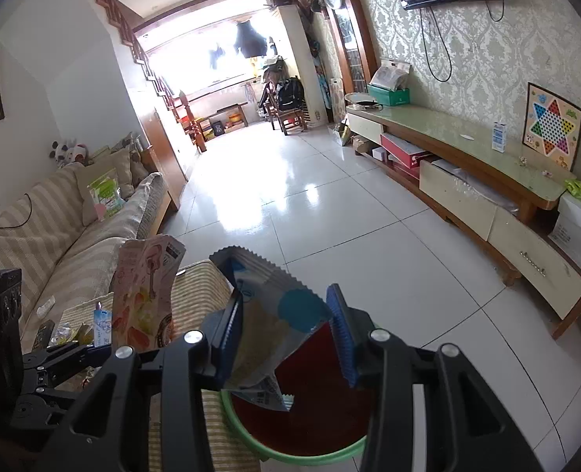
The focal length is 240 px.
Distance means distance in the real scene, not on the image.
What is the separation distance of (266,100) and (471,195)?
3.16 metres

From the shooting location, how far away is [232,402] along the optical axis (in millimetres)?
267

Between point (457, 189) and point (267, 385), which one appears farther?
point (457, 189)

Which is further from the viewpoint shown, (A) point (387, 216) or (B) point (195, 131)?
(B) point (195, 131)

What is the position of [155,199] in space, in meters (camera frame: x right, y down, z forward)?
(-0.903, -0.238, 1.418)

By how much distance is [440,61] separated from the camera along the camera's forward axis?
89.9 cm

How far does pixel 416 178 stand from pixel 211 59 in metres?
3.86

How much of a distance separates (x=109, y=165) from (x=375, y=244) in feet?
5.71

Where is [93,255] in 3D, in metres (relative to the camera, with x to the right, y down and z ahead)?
(-0.885, 0.095, 0.820)

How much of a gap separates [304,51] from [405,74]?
1626 millimetres

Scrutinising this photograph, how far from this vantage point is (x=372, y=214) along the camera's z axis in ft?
3.95

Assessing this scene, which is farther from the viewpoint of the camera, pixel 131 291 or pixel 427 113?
pixel 427 113

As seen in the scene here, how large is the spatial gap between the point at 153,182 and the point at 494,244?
1.99 metres

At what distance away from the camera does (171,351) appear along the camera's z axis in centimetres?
6.5

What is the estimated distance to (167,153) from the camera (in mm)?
2026

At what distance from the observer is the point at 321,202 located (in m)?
1.41

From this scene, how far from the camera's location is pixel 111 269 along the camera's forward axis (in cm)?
80.1

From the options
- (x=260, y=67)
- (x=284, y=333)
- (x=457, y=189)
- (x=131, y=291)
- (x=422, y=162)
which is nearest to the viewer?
(x=284, y=333)

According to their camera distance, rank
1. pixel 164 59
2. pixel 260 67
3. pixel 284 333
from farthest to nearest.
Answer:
pixel 260 67
pixel 164 59
pixel 284 333

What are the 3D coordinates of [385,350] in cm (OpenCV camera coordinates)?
(3.1, 3.7, 6.7)

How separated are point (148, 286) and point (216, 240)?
1279mm

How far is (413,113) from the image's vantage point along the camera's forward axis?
1176 mm

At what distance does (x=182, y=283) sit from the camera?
45.0 cm
